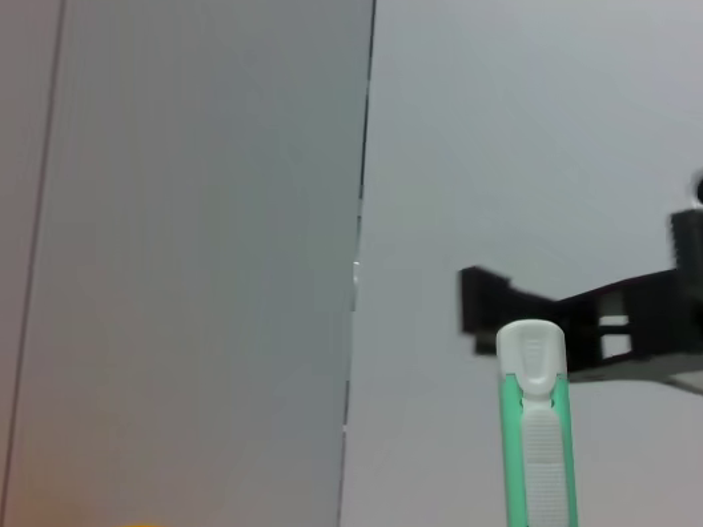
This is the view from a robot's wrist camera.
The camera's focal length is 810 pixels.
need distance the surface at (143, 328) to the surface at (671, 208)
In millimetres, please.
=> about 466 millimetres
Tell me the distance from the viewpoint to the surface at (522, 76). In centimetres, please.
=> about 79.2 centimetres
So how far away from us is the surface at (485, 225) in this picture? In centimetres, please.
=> about 78.7 centimetres
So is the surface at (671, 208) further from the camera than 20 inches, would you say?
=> yes
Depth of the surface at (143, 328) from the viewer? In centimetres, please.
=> about 56.1 centimetres
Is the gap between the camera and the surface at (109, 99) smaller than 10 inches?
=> no
